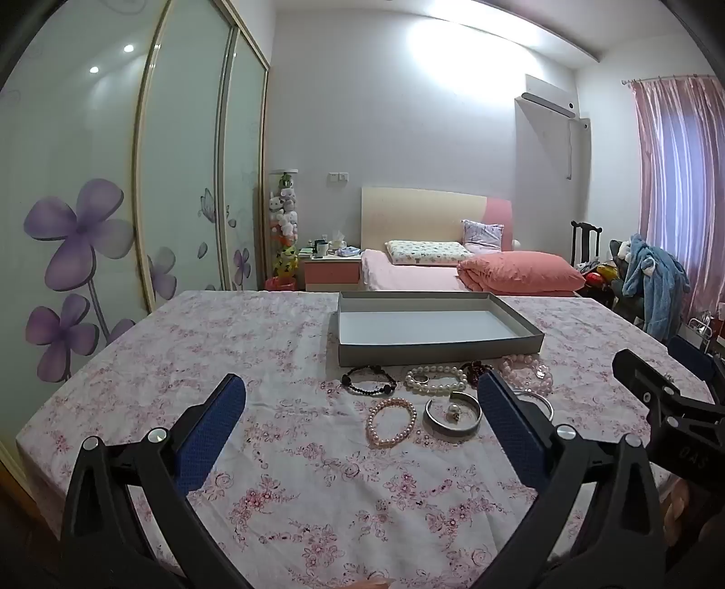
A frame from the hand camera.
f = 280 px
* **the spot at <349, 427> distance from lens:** 0.26 meters
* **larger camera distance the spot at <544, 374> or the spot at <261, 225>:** the spot at <261, 225>
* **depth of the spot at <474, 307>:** 0.55 meters
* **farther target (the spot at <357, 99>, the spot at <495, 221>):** the spot at <495, 221>
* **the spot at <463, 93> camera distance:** 2.03 meters
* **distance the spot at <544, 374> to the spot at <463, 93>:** 2.74 meters
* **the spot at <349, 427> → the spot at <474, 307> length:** 0.40 meters
